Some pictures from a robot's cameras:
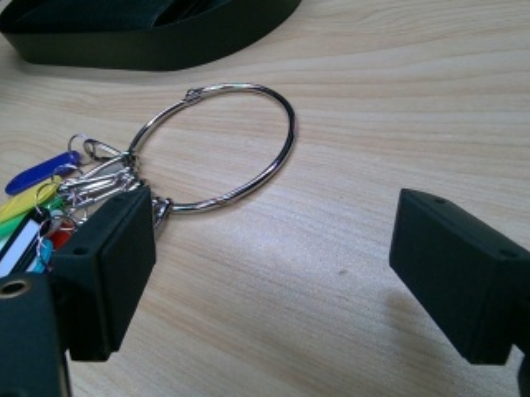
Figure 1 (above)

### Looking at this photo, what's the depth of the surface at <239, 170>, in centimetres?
16.4 cm.

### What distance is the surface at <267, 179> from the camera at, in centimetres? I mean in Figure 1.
15.7 cm.

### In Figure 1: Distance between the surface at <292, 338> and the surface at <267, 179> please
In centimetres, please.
6.7 cm.

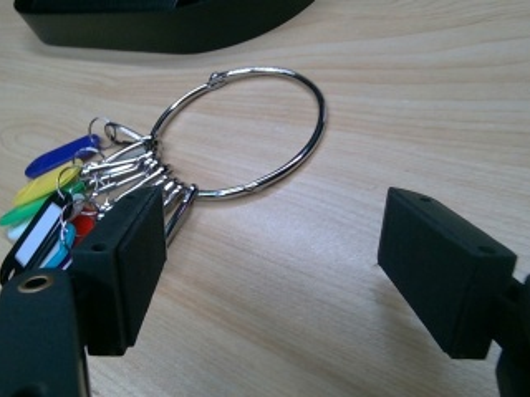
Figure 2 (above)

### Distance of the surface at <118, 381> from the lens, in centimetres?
11.8 cm.

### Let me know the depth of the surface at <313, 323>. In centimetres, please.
11.5 cm.

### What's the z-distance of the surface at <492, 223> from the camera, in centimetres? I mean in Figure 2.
11.9 cm.

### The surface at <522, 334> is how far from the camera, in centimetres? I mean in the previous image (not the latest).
6.7 cm.

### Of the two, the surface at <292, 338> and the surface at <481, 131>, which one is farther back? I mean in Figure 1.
The surface at <481, 131>.

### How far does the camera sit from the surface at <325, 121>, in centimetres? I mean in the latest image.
16.3 cm.

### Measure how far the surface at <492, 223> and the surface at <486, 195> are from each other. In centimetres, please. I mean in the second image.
1.1 cm.

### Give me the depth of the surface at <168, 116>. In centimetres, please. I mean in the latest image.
19.3 cm.

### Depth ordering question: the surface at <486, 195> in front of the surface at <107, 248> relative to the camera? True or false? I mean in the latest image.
False.

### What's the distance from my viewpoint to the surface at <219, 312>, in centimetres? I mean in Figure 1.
12.7 cm.

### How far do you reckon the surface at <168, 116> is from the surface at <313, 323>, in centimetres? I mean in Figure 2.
13.3 cm.

